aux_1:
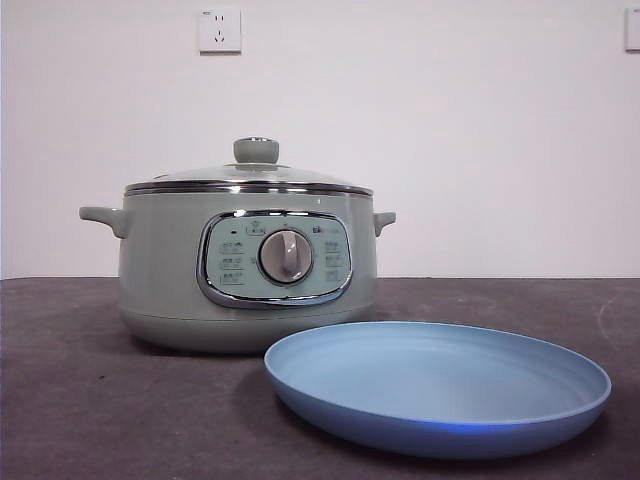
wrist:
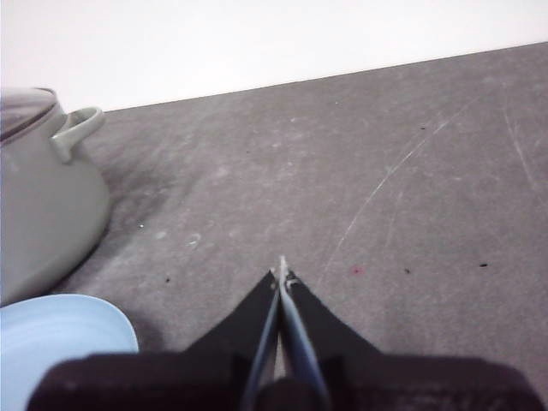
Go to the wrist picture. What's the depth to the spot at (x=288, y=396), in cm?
The distance from the camera to the spot at (x=288, y=396) is 7.6 centimetres.
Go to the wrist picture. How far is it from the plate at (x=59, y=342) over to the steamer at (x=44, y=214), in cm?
The vector from the plate at (x=59, y=342) to the steamer at (x=44, y=214) has a length of 10.1 centimetres.
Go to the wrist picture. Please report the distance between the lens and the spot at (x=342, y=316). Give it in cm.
The distance between the lens and the spot at (x=342, y=316) is 26.2 centimetres.
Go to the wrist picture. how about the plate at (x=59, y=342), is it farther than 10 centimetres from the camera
Yes
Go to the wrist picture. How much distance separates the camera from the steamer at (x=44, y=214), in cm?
Relative to the camera, the steamer at (x=44, y=214) sits at a depth of 31.1 centimetres.
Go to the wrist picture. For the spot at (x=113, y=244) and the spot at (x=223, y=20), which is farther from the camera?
Of the two, the spot at (x=113, y=244) and the spot at (x=223, y=20), the farther is the spot at (x=223, y=20).
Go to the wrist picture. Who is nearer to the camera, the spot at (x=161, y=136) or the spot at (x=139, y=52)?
Looking at the spot at (x=161, y=136) and the spot at (x=139, y=52), what sits nearer the lens is the spot at (x=161, y=136).
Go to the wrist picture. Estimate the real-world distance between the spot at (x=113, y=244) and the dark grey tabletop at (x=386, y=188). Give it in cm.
The 3D distance between the spot at (x=113, y=244) and the dark grey tabletop at (x=386, y=188) comes to 27.7 centimetres.
